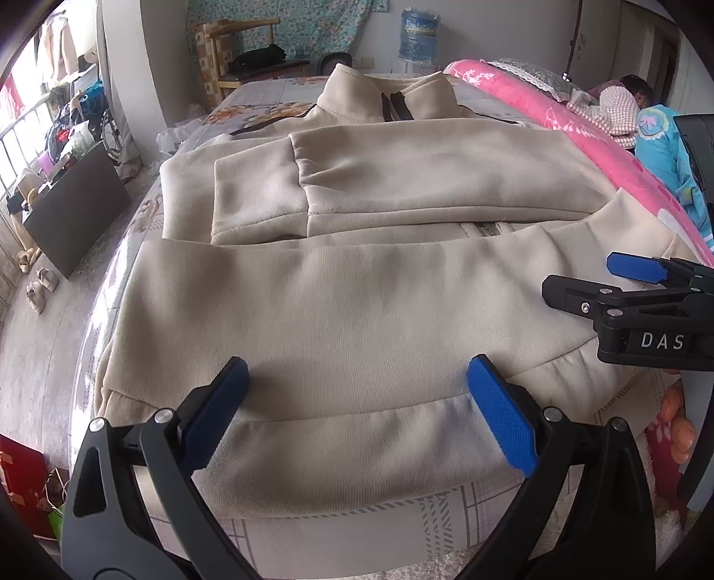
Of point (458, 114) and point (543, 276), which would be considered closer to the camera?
point (543, 276)

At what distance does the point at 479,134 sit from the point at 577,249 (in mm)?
171

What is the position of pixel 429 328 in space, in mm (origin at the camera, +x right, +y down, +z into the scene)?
(34, 21, 126)

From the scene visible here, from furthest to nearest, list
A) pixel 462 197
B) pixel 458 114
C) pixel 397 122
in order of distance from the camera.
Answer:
pixel 458 114 → pixel 397 122 → pixel 462 197

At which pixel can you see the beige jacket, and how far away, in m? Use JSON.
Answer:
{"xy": [357, 285], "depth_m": 0.136}

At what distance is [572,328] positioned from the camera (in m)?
0.116

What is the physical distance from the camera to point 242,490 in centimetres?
7.4

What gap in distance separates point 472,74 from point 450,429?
33.80 inches

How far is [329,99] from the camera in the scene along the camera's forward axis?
0.858ft

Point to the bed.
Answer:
[401,522]

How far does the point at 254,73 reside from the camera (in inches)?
36.37

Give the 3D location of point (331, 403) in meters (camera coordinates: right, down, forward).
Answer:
(-0.011, 0.050, 0.106)

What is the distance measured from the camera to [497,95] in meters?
0.483

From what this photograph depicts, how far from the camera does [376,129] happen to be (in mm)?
240

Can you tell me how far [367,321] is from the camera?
128 mm

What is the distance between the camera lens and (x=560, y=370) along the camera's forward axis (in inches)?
3.89

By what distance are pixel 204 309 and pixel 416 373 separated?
10.5 centimetres

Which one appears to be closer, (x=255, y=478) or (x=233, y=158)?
(x=255, y=478)

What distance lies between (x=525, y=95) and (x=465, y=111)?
1.001 feet
